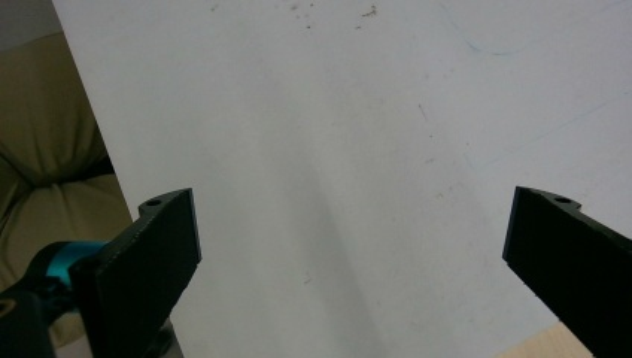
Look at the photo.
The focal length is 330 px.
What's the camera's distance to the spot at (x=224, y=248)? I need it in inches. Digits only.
9
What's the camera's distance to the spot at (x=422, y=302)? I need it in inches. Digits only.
9
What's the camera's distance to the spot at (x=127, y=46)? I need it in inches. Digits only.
10
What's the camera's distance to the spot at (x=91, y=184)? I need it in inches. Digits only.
16
